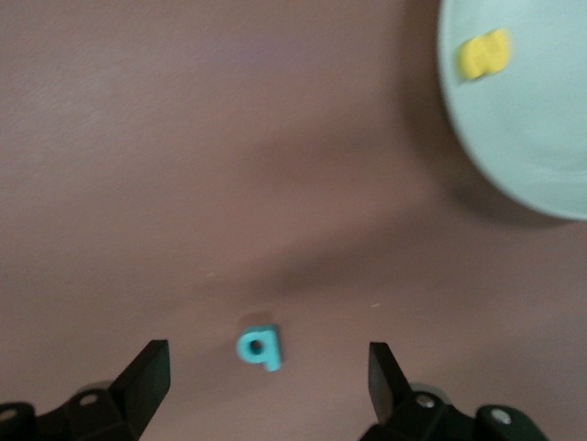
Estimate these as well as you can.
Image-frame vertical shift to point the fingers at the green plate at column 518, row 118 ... up
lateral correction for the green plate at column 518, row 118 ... right
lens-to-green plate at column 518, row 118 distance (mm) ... 195
